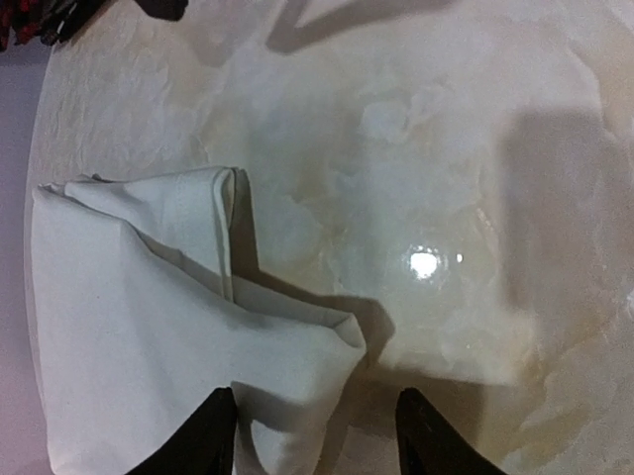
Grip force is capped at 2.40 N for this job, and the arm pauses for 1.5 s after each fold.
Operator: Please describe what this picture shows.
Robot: A folded white cloth lies on a shiny, cream-coloured marbled surface, with two dark gripper fingers at the bottom edge and part of a dark object at the top left.
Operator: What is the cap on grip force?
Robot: The grip force is capped at 2.40 N.
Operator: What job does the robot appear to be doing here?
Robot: It seems to be handling or folding a piece of cloth on a flat surface.
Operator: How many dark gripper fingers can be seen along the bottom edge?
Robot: Two dark gripper fingers can be seen there.
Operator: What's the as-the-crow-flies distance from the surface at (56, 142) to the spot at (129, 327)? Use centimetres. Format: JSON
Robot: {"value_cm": 23.0}
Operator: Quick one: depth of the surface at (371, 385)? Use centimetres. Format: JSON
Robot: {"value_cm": 10.1}
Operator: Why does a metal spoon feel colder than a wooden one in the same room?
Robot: Metal conducts heat away from your hand faster than wood does.
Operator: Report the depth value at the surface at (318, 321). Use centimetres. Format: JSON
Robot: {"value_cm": 10.3}
